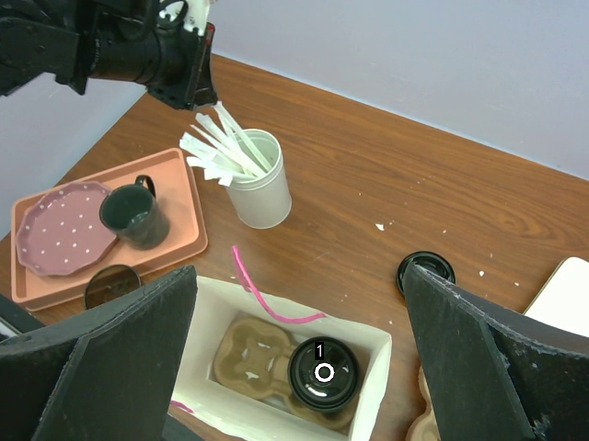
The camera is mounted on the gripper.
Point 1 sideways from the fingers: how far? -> right by 29mm
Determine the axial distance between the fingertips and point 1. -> approx. 62mm
